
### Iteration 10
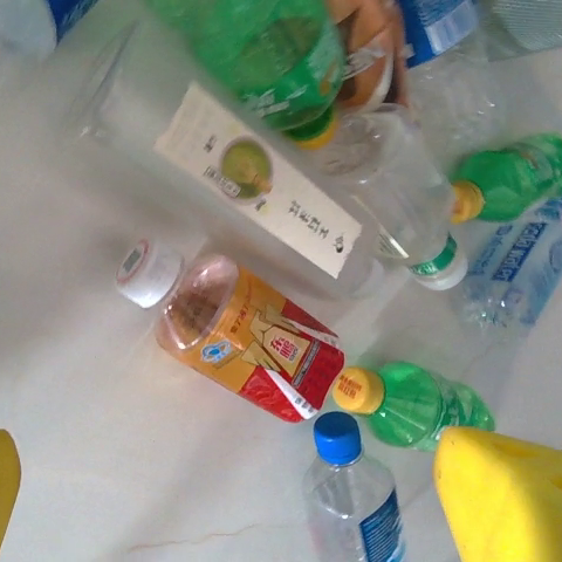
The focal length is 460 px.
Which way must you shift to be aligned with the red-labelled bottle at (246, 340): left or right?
Right.

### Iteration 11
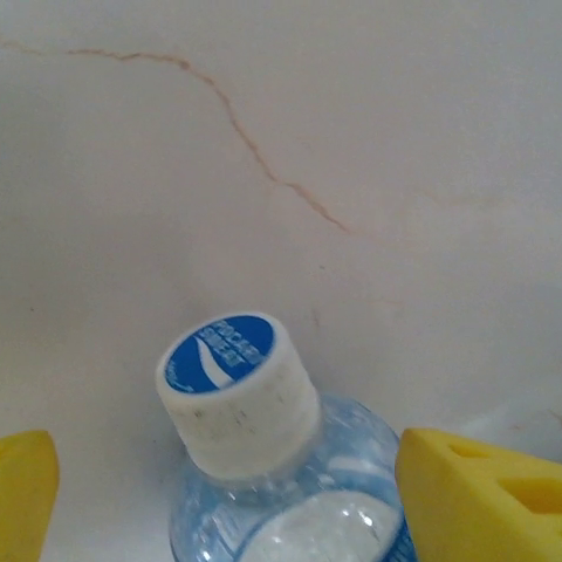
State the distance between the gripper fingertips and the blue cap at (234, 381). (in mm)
16 mm.
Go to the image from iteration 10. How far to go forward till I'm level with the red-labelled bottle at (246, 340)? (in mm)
116 mm.
